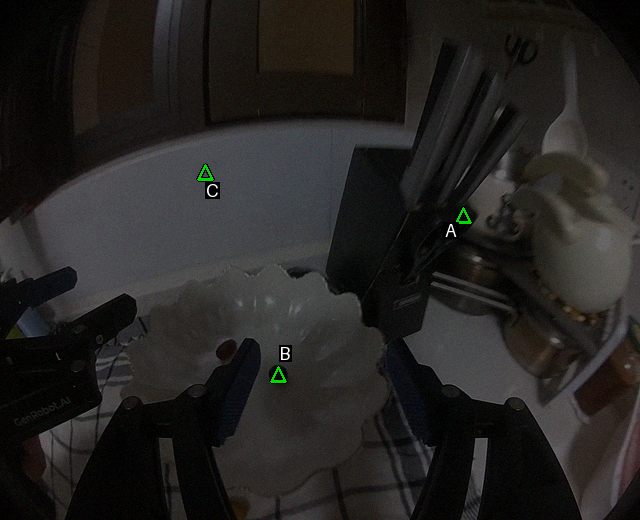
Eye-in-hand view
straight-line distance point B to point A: 24.8 centimetres.
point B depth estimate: 25.8 centimetres.
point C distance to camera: 28.2 centimetres.
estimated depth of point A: 18.7 centimetres.
